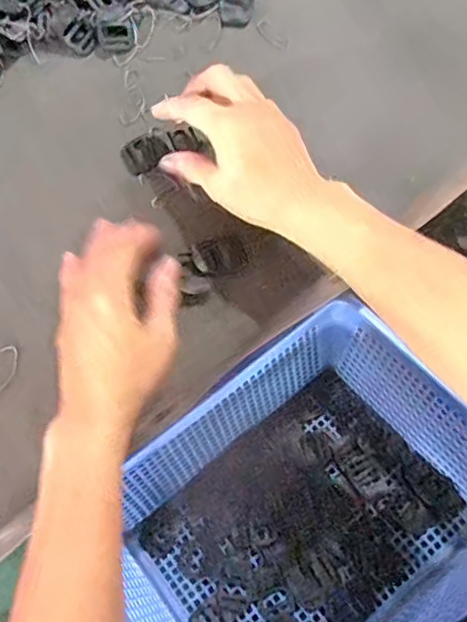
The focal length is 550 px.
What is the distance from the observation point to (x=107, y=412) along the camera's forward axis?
30.7 centimetres

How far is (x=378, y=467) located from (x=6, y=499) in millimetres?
315

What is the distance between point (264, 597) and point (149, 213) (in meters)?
0.325

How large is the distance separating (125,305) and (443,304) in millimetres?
186

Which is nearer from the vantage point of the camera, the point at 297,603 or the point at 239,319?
the point at 239,319

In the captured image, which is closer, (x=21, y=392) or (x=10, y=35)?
(x=21, y=392)

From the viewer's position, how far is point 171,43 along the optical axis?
47.1cm

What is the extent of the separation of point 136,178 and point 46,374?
16.5 centimetres

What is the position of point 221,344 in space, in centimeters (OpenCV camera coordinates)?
(-0.9, 2.5, 38.8)

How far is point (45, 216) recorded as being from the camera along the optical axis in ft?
1.375

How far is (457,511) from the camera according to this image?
472 mm

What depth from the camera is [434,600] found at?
403mm

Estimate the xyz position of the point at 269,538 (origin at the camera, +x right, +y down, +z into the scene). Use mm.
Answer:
(31, 196, 465)

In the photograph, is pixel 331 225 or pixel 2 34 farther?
pixel 2 34

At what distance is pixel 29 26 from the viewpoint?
461 mm

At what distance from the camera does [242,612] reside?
443mm

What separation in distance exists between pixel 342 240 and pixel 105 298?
0.150 m

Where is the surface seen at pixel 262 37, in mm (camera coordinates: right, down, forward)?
(24, -231, 476)

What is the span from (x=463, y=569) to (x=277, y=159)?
334 millimetres

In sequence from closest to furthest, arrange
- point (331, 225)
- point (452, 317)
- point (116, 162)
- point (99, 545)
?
point (99, 545) → point (452, 317) → point (331, 225) → point (116, 162)

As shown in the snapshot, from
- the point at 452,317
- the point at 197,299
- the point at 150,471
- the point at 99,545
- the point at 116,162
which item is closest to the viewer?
the point at 99,545

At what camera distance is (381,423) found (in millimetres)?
505

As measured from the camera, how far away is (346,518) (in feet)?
1.556
